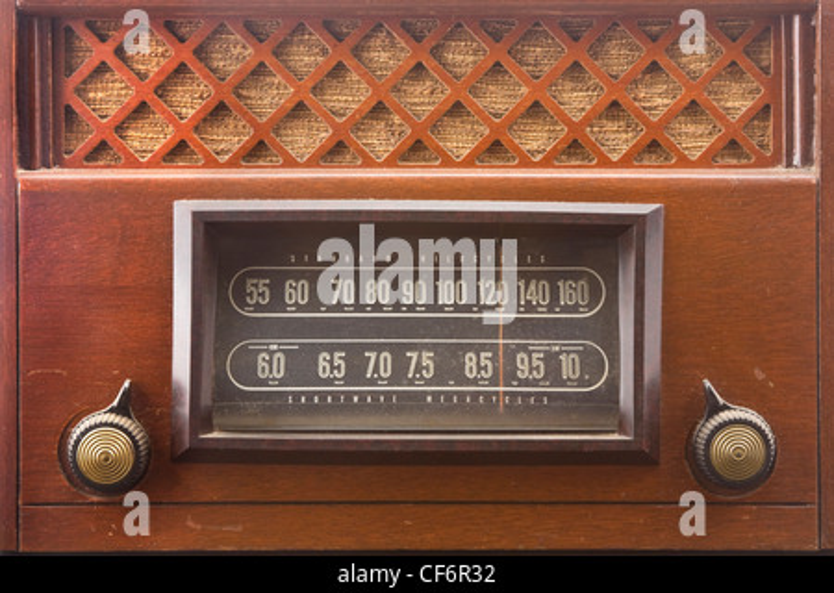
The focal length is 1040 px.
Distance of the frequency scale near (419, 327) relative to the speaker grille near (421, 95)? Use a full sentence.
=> The real-world distance between the speaker grille near (421, 95) and the frequency scale near (419, 327) is approximately 9.4cm.
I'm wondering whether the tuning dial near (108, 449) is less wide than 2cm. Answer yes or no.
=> no
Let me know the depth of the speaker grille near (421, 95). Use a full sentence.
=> In this image, the depth of the speaker grille near (421, 95) is roughly 41.7cm.
